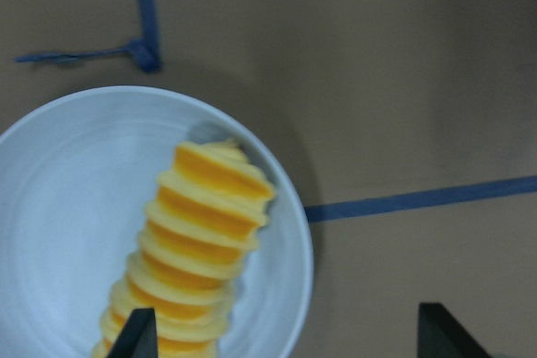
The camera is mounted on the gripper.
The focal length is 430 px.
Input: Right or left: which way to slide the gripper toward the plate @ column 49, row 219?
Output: Left
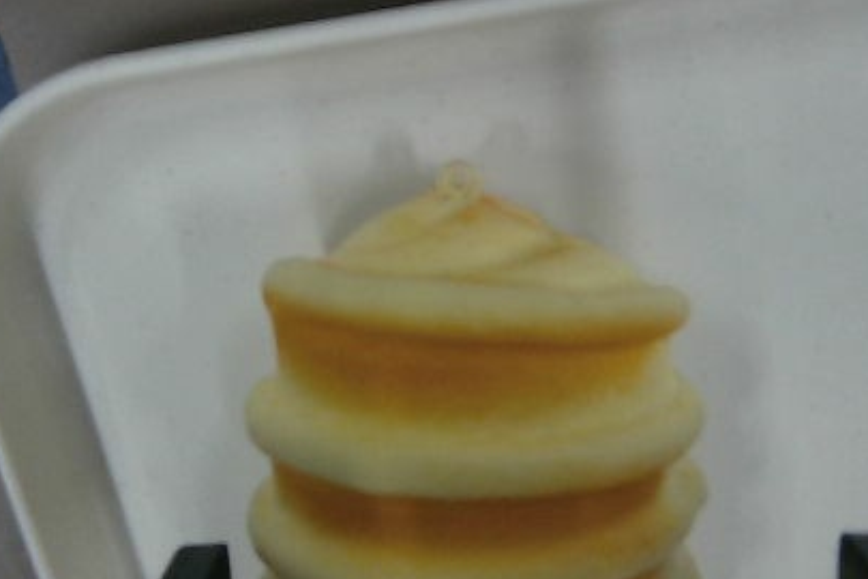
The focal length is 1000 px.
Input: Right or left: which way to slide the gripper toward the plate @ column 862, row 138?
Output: Right
